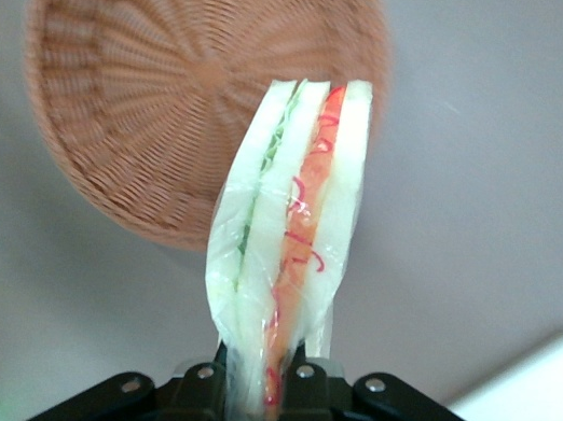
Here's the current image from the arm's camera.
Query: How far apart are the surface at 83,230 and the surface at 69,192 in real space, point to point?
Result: 41 mm
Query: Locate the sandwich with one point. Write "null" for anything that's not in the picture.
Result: 297,232
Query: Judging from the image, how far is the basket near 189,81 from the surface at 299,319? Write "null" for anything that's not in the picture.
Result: 302 mm
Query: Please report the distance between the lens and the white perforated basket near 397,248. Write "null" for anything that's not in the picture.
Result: null
